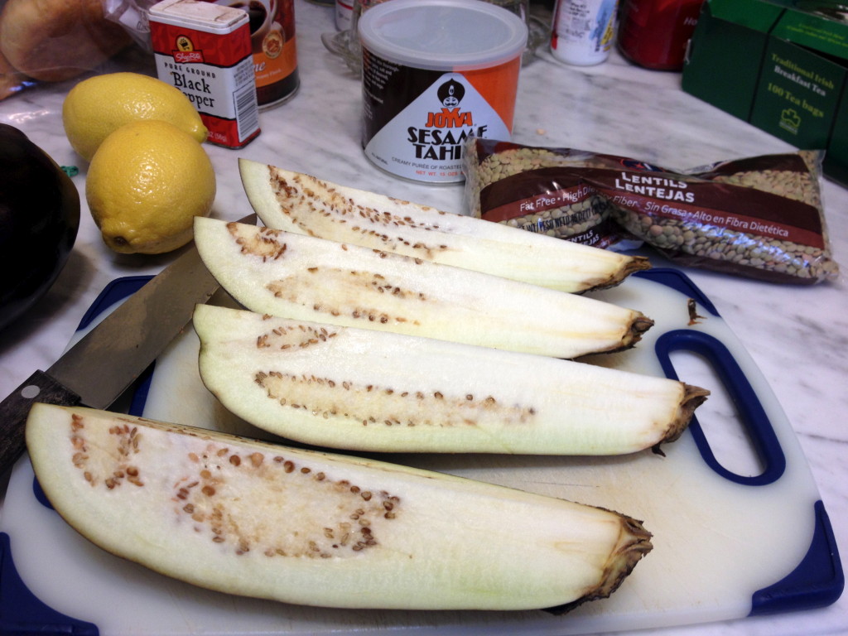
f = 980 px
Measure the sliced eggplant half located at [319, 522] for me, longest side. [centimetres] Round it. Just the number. 20
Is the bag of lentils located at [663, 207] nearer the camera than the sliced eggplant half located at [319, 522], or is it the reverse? sliced eggplant half
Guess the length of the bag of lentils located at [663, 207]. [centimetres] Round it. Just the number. 18
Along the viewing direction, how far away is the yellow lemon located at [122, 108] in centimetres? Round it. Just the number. 48
